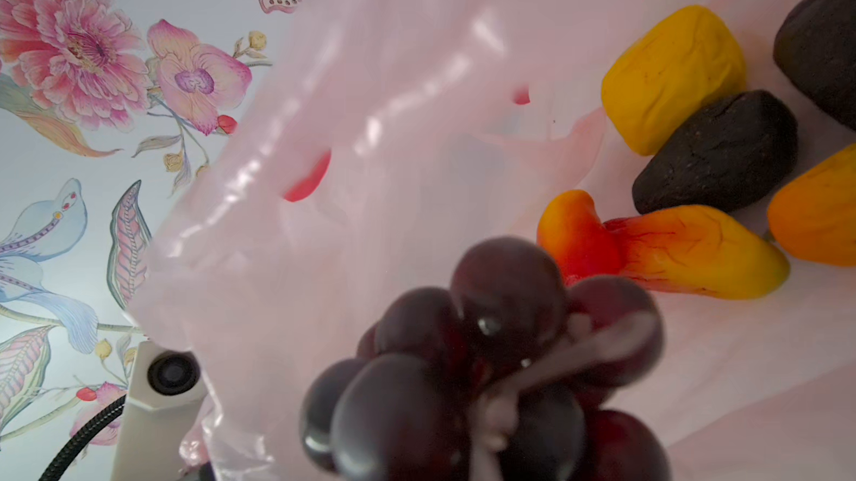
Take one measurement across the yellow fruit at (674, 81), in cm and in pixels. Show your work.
True span ≈ 5.6 cm
Opposite edges: (642, 37), (695, 111)
Apparent span = √((695 - 642)² + (111 - 37)²) = 91 px
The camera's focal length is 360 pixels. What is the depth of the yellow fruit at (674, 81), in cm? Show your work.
Depth = focal length · true span / apparent span = 360 · 5.6 / 91 = 22.2 cm
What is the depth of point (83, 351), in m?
0.434
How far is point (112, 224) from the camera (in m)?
0.413
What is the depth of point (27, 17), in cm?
34.9
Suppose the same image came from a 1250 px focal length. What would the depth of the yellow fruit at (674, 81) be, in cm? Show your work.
Depth = focal length · true span / apparent span = 1250 · 5.6 / 91 = 76.9 cm
